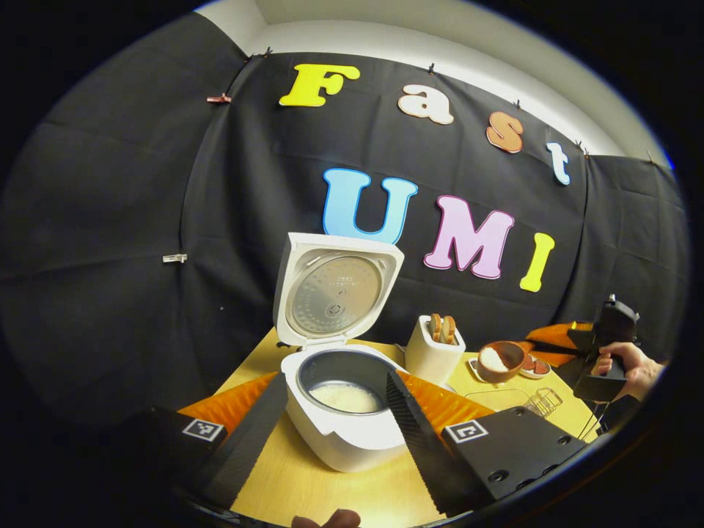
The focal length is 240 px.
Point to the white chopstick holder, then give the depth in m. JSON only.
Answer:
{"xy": [433, 358], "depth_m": 0.548}

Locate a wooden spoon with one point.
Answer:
(499, 361)

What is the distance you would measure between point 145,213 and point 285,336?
0.645 meters

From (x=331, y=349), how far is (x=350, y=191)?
0.573 m

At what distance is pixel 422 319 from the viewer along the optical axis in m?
0.707

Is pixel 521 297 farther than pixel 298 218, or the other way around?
pixel 521 297

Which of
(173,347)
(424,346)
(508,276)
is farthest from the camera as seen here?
(508,276)

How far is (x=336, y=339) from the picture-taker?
0.486 m

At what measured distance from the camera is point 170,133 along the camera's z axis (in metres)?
0.490

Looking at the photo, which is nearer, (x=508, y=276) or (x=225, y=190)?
(x=225, y=190)

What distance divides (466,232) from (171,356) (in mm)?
1289

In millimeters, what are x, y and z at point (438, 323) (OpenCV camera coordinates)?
(239, 182, 597)

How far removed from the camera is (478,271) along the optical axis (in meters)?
0.841

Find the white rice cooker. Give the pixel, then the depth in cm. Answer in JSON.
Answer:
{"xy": [341, 439], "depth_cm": 21.4}

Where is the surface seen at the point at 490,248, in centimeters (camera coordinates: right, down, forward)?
(55.5, -7.4, 82.3)

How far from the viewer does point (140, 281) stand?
534 mm

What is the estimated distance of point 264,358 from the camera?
23.12 inches

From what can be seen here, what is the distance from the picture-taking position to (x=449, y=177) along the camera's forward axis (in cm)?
77.3

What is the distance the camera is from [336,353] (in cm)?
46.3

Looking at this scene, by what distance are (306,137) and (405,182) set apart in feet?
1.297
